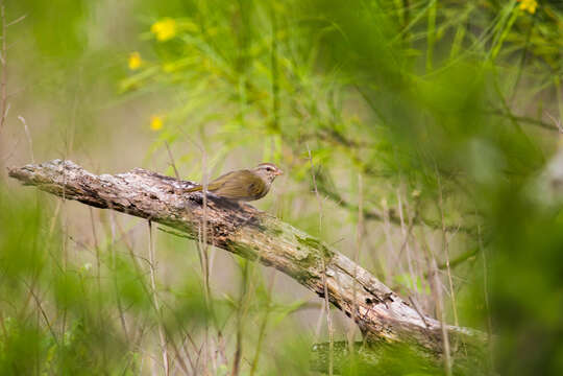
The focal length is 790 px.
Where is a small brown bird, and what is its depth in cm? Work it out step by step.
Pixel: (243, 183)
Opposite edges: (188, 191), (283, 172)
Span in pixels = sqrt((283 - 188)^2 + (191 - 172)^2) = 97 px
Physical span: about 14.8 cm
Depth = focal length * physical span / span in pixels = 790 * 14.8 / 97 = 120.5 cm
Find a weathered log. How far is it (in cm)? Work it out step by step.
Pixel: (254, 243)
Opposite edges: (13, 168), (484, 344)
Span in pixels = sqrt((484 - 13)^2 + (344 - 168)^2) = 503 px
Physical span: about 71.4 cm
Depth = focal length * physical span / span in pixels = 790 * 71.4 / 503 = 112.1 cm
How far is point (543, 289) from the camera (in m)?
0.605
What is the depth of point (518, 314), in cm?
61.4
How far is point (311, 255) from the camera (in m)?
1.112
